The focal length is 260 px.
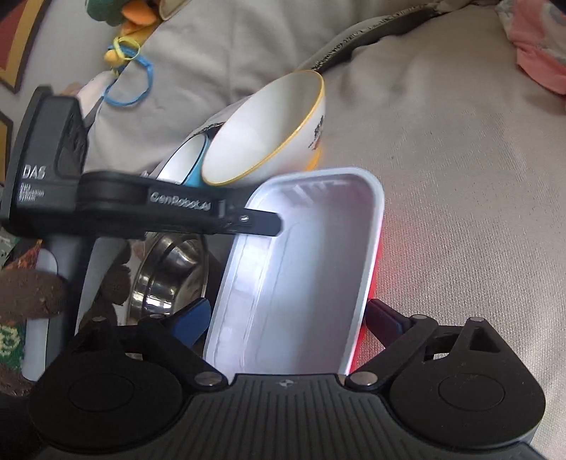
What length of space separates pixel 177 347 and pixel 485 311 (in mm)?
154

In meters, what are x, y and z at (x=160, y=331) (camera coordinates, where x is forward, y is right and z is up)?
(0.075, -0.042, -0.030)

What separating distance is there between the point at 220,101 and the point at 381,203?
47.5 cm

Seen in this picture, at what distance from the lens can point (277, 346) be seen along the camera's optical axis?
185mm

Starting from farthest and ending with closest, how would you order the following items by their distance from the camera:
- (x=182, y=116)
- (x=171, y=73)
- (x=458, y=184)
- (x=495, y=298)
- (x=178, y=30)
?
1. (x=182, y=116)
2. (x=171, y=73)
3. (x=178, y=30)
4. (x=458, y=184)
5. (x=495, y=298)

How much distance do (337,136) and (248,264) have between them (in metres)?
0.163

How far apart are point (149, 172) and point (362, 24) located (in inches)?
23.69

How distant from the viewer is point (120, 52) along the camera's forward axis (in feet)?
1.209

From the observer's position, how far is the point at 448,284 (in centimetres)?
13.6

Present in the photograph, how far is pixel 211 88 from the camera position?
457mm

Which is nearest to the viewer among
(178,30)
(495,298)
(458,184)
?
(495,298)

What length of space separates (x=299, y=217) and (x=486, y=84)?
0.742ft

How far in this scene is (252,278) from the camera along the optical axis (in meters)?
0.188

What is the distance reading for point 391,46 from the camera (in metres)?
0.272

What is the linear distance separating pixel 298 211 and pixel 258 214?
0.035 metres

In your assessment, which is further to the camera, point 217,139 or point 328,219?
point 217,139

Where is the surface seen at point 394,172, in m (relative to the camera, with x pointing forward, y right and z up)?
(0.193, 0.085, 0.052)

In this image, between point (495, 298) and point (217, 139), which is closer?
point (495, 298)

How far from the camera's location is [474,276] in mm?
128

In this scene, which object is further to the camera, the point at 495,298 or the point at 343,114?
the point at 343,114

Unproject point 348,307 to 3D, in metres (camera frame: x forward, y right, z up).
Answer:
(0.161, 0.039, -0.043)

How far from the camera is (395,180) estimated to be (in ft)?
0.622

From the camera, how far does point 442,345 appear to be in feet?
0.248
